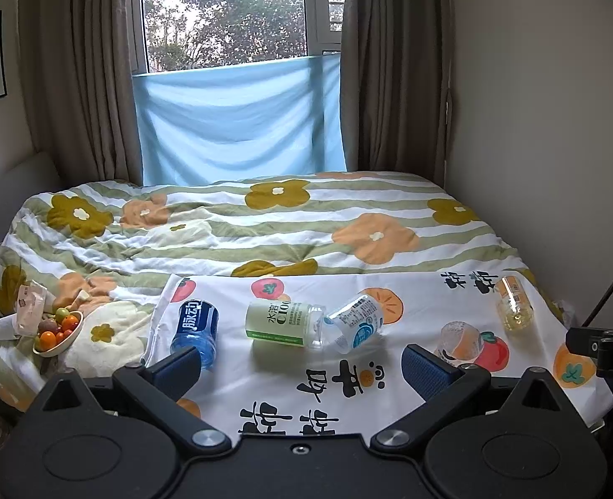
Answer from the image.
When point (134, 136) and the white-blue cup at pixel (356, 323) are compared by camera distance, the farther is point (134, 136).
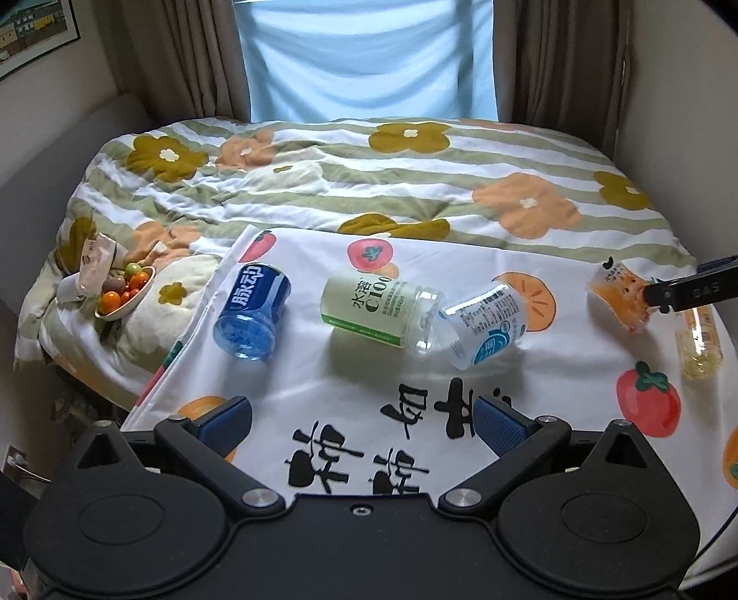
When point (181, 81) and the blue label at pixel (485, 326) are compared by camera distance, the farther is point (181, 81).
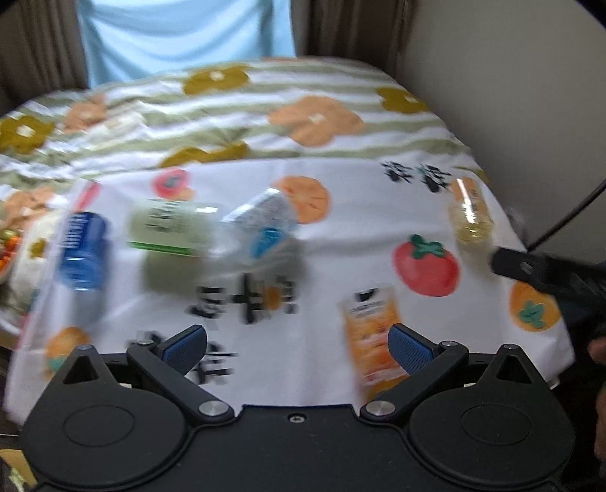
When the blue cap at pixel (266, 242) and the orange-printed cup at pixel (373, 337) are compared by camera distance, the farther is the blue cap.
